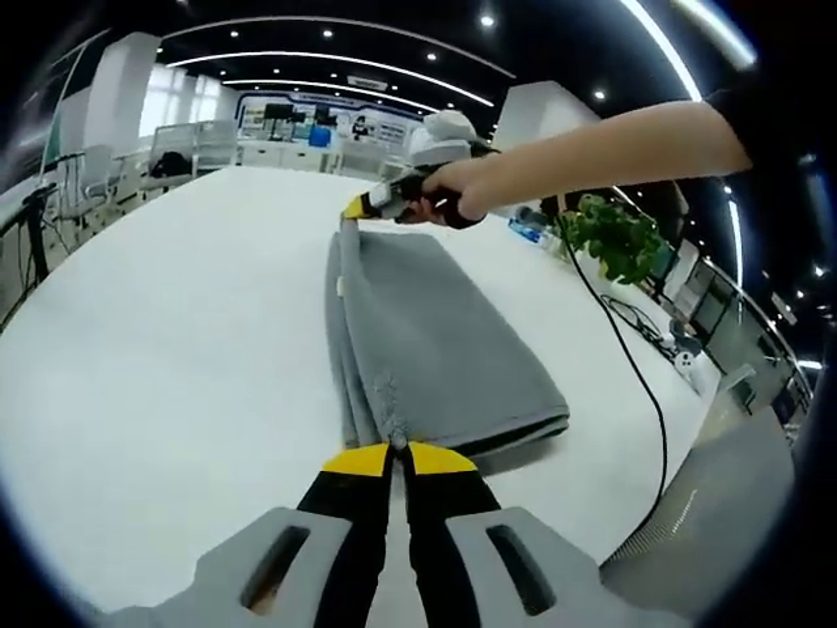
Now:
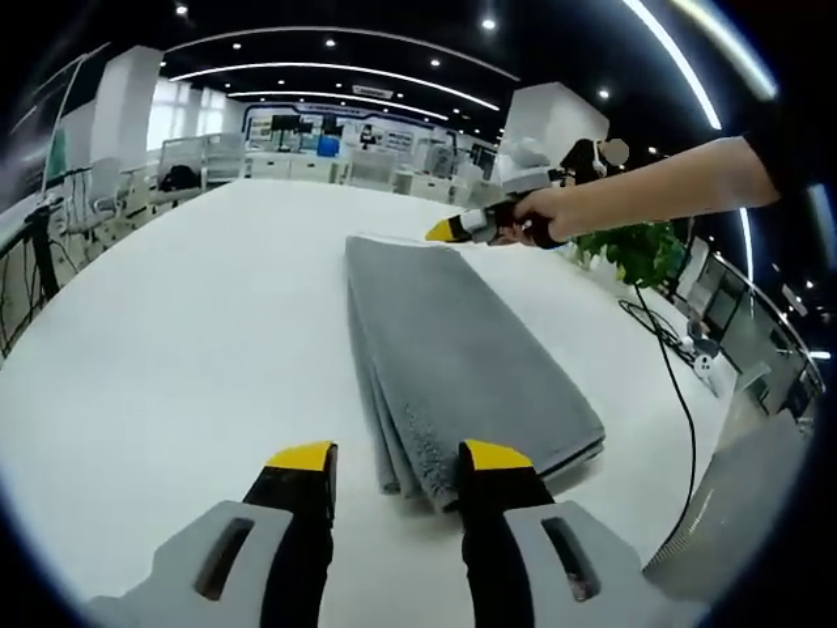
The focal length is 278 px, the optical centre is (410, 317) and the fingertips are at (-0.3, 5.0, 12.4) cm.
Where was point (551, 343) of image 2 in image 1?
[523, 329]
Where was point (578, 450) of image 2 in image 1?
[538, 421]
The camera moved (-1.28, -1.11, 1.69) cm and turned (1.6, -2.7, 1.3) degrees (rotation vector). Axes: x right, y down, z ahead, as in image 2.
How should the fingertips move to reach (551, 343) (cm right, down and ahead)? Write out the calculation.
In image 1: (523, 329)
Lens distortion: too large to triangulate
Estimated depth ≈ 31.4 cm
Right of the camera ≈ 17.6 cm
Down from the camera ≈ 3.2 cm
Offset = (right, down, depth) - fingertips = (17.6, 3.2, 31.4) - (-0.3, 5.0, 12.4) = (17.9, -1.8, 19.0) cm
Is that point where the fingertips would close? no
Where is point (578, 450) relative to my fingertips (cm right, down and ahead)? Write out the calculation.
In image 1: (538, 421)
Lens distortion: too large to triangulate
Estimated depth ≈ 14.1 cm
Right of the camera ≈ 11.0 cm
Down from the camera ≈ 8.6 cm
Offset = (right, down, depth) - fingertips = (11.0, 8.6, 14.1) - (-0.3, 5.0, 12.4) = (11.3, 3.6, 1.7) cm
Is that point where the fingertips would close? no
